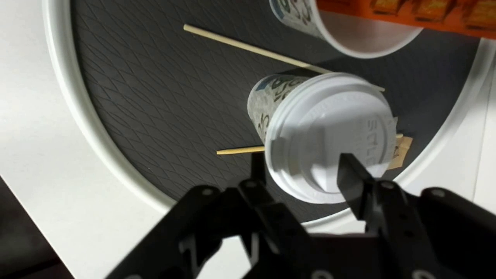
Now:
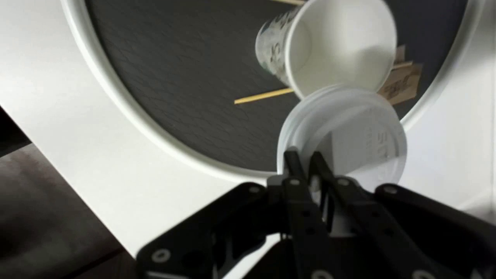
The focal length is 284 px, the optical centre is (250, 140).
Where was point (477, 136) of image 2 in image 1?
hidden
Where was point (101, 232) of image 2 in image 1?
hidden
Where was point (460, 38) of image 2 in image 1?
[452, 117]
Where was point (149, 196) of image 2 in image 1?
[112, 233]
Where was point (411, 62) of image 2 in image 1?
[401, 135]
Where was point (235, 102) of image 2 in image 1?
[217, 153]
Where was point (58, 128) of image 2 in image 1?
[23, 154]
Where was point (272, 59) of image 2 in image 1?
[259, 127]
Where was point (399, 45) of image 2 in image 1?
[392, 117]
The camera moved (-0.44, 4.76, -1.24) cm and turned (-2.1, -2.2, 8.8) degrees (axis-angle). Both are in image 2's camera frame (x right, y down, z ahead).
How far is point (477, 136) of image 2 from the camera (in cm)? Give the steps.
Same point in image 1: hidden, so can't triangulate
Depth ≈ 46.2 cm
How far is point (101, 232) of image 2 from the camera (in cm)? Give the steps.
Same point in image 1: hidden, so can't triangulate
Depth ≈ 126.9 cm
